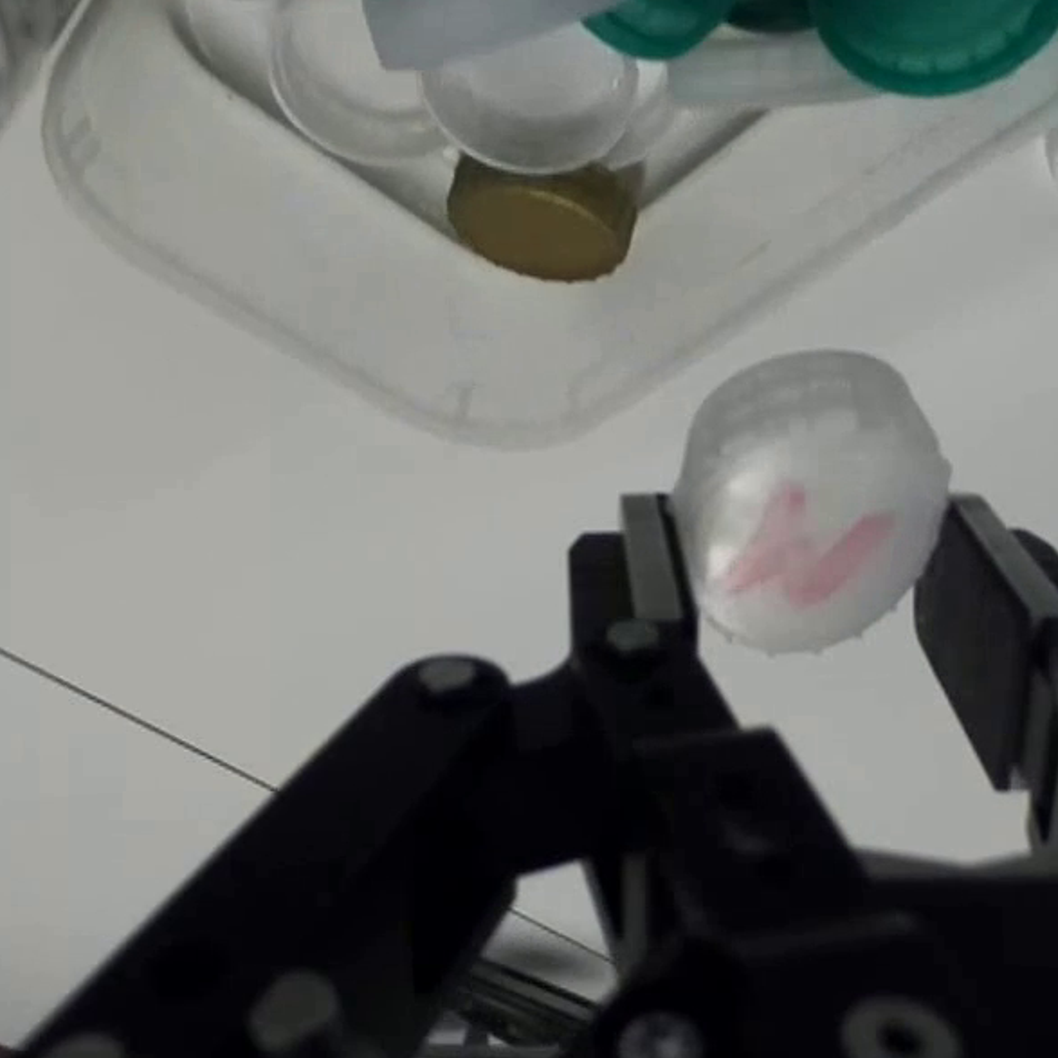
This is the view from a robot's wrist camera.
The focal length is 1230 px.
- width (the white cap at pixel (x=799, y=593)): 36 millimetres
